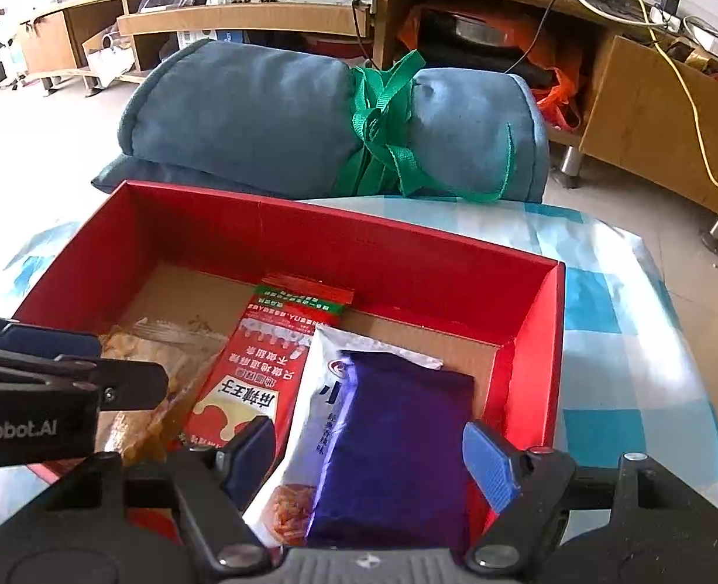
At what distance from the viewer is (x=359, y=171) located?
315 millimetres

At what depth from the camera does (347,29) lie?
2.099ft

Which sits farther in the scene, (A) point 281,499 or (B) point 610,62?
(B) point 610,62

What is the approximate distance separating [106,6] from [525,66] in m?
1.24

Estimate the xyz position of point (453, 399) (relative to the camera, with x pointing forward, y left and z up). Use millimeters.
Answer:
(194, -44, -49)

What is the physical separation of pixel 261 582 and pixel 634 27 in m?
0.76

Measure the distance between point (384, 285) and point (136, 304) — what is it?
0.17m

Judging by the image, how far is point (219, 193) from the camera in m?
0.24

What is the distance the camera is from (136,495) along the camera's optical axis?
2.99 inches

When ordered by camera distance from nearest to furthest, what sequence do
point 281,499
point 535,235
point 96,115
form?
point 281,499 < point 535,235 < point 96,115

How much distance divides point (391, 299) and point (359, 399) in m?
0.08

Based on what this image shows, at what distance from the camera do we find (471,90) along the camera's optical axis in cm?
33.8

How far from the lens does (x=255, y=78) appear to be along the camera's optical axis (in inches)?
12.35

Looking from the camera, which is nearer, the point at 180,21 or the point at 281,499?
the point at 281,499

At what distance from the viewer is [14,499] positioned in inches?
7.07

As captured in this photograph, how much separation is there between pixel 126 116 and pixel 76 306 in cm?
15.0

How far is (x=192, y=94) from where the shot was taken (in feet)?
0.95

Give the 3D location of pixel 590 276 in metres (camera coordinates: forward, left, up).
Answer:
(0.272, -0.159, 0.013)

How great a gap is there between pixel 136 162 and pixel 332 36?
0.69 m

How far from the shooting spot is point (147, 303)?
0.872 ft

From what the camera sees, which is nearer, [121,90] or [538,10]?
[538,10]

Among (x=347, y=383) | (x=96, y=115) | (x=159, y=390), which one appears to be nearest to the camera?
(x=159, y=390)

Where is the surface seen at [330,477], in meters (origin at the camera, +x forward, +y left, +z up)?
(0.162, 0.012, -0.073)
